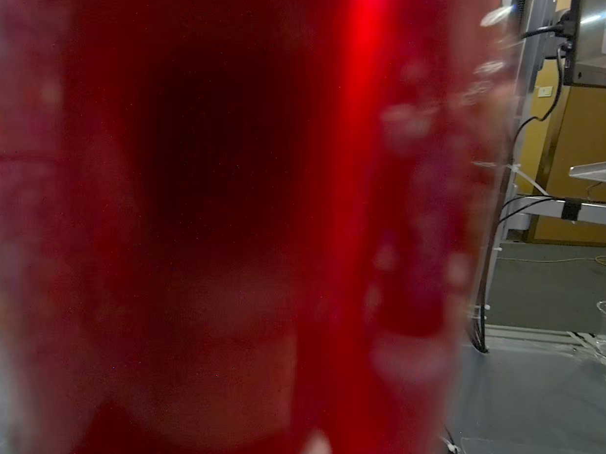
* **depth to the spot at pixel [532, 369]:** 768 mm.
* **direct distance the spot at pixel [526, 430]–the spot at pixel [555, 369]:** 218 mm.
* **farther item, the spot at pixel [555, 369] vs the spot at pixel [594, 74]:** The spot at pixel [555, 369].
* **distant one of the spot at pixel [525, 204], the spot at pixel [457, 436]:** The spot at pixel [525, 204].
